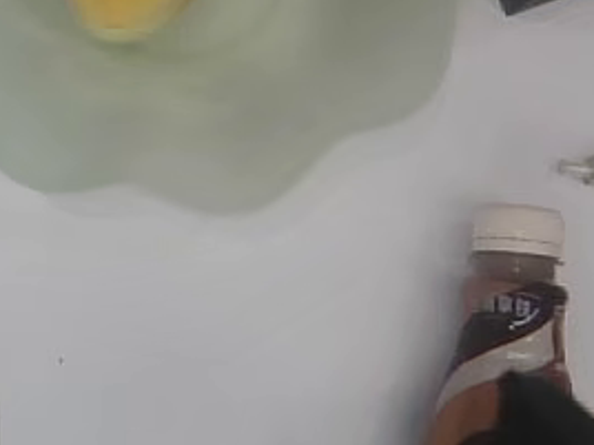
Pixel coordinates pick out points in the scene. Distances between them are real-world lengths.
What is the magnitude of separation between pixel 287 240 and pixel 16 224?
0.103 metres

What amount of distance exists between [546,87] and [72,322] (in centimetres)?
20.7

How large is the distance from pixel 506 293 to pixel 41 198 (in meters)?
0.174

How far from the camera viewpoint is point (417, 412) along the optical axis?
423mm

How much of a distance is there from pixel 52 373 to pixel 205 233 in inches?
3.04

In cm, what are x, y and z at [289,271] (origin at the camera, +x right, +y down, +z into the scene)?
(-0.3, 1.9, 41.9)

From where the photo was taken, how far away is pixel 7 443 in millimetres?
400

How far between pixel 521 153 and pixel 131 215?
155 mm

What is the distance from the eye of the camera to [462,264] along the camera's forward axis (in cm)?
42.9

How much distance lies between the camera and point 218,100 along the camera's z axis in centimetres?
41.2

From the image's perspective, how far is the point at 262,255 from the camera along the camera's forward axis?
16.47 inches

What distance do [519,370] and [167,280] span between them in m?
0.132

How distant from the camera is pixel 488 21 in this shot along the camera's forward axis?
0.437 metres

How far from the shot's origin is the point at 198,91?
16.26 inches

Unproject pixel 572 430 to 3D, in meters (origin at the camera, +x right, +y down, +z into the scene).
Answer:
(0.026, 0.020, 0.106)

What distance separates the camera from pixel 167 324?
0.412 m

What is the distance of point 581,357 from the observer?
43.3 centimetres

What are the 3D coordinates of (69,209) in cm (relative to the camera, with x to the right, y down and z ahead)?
(-8.6, -0.5, 40.9)
